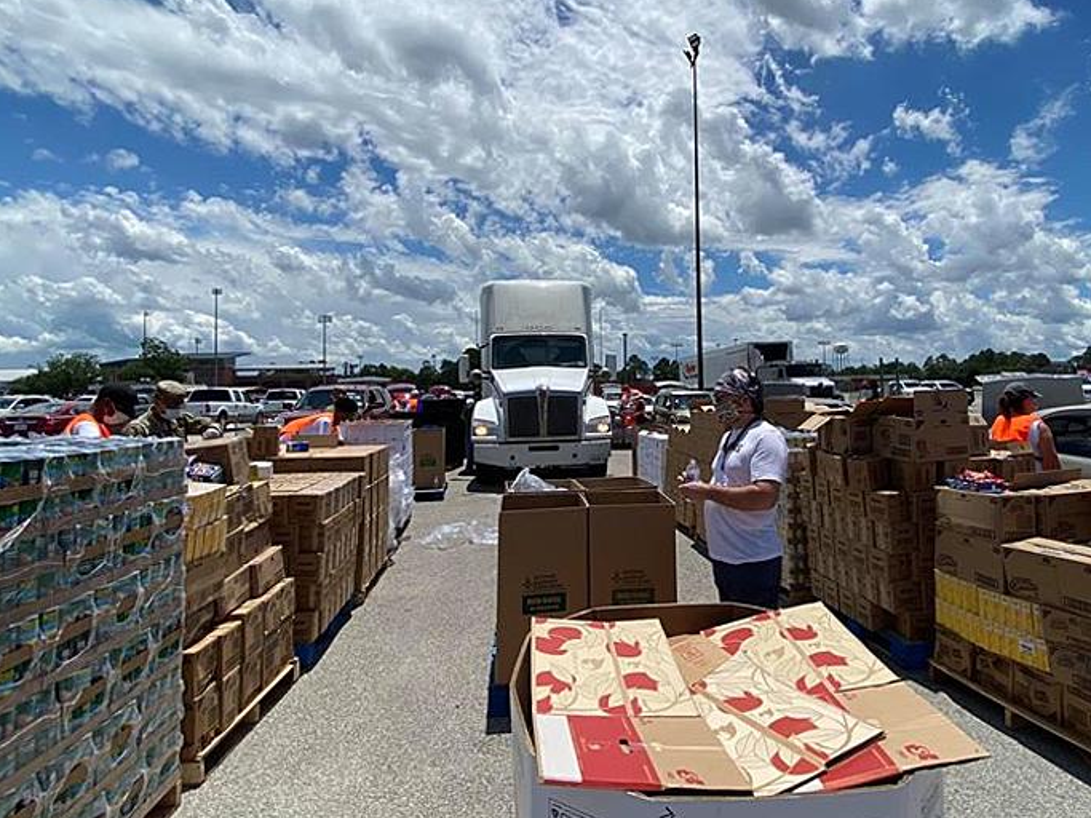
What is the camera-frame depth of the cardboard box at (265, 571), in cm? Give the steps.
Opposite edges: (279, 545), (252, 597)
Real size across the line of sight ≈ 35.6 cm
Apparent size = √((279 − 252)² + (597 − 545)²) = 59 px
Focal length ≈ 850 px
Distance from the camera = focal length × real size ÷ apparent size = 850 × 35.6 ÷ 59 = 512.9 cm
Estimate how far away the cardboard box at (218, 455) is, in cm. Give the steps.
Opposite edges: (186, 453), (249, 454)
Real size across the line of sight ≈ 37.4 cm
Apparent size = √((249 − 186)² + (454 − 453)²) = 63 px
Distance from the camera = focal length × real size ÷ apparent size = 850 × 37.4 ÷ 63 = 504.6 cm
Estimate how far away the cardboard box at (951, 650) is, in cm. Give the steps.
Opposite edges: (933, 646), (975, 661)
Real size across the line of sight ≈ 26.1 cm
Apparent size = √((975 − 933)² + (661 − 646)²) = 45 px
Distance from the camera = focal length × real size ÷ apparent size = 850 × 26.1 ÷ 45 = 493.0 cm
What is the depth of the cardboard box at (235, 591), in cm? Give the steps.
Opposite edges: (247, 563), (222, 618)
Real size across the line of sight ≈ 33.4 cm
Apparent size = √((247 − 222)² + (618 − 563)²) = 60 px
Distance from the camera = focal length × real size ÷ apparent size = 850 × 33.4 ÷ 60 = 473.2 cm
